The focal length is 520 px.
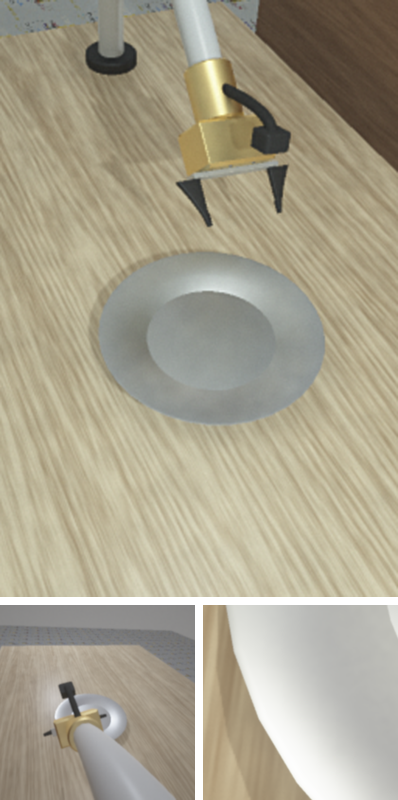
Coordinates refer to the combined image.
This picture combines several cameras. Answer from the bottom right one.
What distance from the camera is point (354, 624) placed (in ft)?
0.611

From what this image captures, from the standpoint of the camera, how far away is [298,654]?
17.9 cm

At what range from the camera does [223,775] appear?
18.8cm

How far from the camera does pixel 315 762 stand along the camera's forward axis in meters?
0.171

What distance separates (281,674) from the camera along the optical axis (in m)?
0.176

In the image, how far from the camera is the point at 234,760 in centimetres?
18.8
